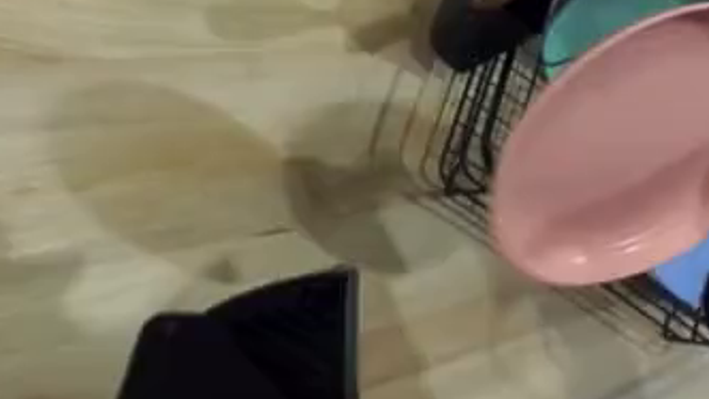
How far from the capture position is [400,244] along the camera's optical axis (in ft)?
2.115

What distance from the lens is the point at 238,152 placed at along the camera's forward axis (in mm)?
579

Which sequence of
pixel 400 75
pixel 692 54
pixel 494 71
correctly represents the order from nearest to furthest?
pixel 692 54 → pixel 400 75 → pixel 494 71

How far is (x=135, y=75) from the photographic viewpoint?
54.6cm

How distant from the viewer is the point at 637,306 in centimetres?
78.8

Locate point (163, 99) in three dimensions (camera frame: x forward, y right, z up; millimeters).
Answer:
(554, -135, 71)

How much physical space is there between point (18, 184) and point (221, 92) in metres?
0.158

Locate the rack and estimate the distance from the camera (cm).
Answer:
(466, 152), 69.2 cm

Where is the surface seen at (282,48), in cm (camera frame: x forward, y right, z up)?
(61.4, -5.6, 11.9)

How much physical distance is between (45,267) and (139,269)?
60mm

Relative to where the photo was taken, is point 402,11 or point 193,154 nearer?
point 193,154

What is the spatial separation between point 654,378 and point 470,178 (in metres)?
0.301

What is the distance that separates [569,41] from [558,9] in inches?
1.72

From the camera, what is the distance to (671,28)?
14.45 inches

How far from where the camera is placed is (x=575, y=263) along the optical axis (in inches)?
17.21

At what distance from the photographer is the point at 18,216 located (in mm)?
491

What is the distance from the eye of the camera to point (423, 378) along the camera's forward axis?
0.637 m

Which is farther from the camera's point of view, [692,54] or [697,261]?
[697,261]
